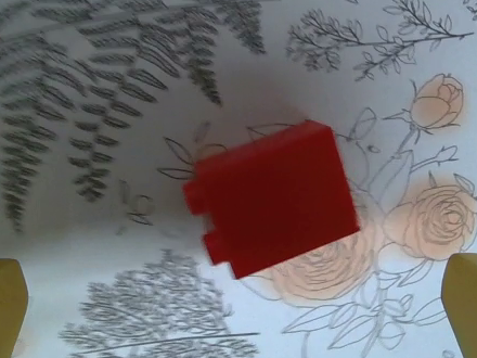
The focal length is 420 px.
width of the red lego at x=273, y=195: 3.8 cm
